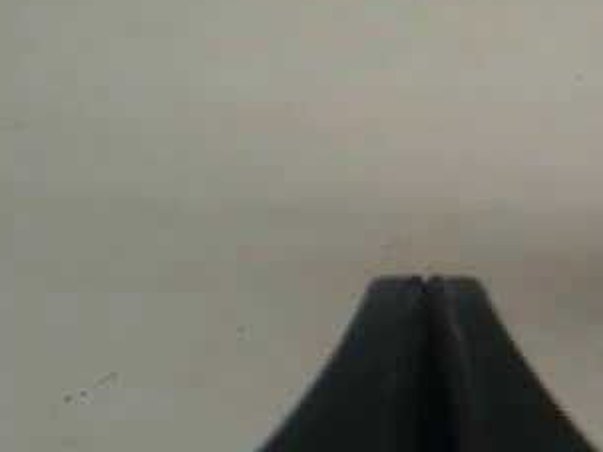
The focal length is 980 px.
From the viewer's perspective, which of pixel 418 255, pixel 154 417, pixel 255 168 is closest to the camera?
pixel 154 417

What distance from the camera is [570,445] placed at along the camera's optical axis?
0.082 m

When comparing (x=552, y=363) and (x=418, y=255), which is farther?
(x=418, y=255)

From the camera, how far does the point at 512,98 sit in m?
0.456

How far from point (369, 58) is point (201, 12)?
0.098m

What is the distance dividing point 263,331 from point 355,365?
26.5 cm

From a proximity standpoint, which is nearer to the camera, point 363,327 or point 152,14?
point 363,327

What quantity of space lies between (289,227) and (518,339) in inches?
4.02

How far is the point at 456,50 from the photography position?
1.608 feet

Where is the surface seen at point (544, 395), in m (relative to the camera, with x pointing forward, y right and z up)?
(0.089, 0.022, -0.015)

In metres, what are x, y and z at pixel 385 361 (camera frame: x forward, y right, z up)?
(0.095, 0.008, -0.013)

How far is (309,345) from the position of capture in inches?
13.88

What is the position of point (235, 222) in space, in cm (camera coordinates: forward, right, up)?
(40.1, -2.6, 0.2)

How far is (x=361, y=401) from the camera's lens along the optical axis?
0.089 metres

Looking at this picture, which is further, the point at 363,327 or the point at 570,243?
the point at 570,243

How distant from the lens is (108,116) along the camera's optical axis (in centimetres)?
45.6

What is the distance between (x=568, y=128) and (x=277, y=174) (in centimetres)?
13.5

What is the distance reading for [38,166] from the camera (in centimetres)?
43.2

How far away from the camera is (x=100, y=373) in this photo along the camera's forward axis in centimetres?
35.0

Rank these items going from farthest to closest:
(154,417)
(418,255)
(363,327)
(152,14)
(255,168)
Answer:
(152,14)
(255,168)
(418,255)
(154,417)
(363,327)

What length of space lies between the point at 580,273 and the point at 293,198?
0.120 metres

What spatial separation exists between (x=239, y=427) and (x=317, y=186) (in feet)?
0.387

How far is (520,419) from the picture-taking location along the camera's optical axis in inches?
3.36
